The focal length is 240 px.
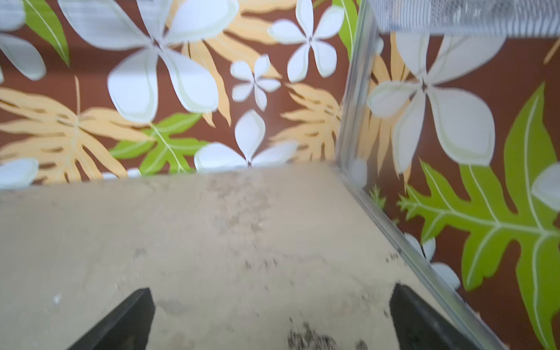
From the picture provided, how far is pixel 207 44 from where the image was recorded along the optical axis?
414mm

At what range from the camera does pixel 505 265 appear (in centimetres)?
29.0

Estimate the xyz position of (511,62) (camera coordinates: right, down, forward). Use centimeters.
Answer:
(24.1, -11.0, 25.9)

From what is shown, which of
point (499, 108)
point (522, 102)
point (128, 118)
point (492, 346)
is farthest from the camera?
point (128, 118)

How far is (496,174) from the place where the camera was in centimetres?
28.7

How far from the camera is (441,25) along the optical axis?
0.227 metres

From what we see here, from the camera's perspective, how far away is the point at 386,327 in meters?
0.263

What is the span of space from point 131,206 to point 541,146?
1.692 ft

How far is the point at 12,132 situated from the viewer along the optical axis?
40.1 cm

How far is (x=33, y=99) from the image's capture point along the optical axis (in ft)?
1.265

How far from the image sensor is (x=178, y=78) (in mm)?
428

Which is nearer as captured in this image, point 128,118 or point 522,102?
point 522,102

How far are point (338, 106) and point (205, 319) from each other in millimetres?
448

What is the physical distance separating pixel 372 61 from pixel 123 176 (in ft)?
1.778

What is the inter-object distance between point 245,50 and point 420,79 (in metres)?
0.293

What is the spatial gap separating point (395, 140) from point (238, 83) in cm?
30.3

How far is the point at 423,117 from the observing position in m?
0.376

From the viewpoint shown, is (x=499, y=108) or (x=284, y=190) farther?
(x=284, y=190)

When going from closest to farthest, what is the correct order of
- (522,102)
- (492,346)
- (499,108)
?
(522,102), (499,108), (492,346)

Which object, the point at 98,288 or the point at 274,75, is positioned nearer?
the point at 98,288

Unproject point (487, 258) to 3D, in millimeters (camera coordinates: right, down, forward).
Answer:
(248, 92, 309)

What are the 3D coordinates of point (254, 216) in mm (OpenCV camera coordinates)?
(-41, 60, 387)

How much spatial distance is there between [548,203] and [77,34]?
2.057 ft
